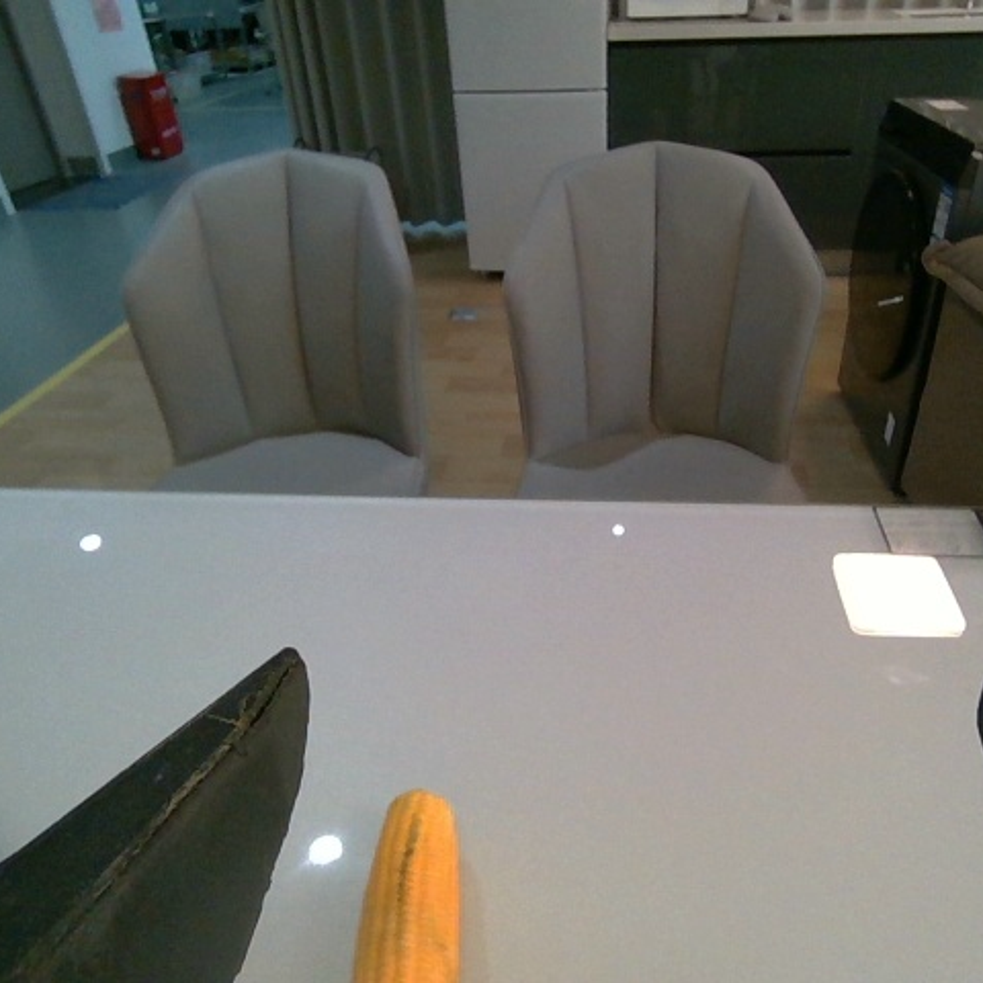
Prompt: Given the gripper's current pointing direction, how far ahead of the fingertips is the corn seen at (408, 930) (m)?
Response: 0.142 m

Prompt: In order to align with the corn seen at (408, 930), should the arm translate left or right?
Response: left

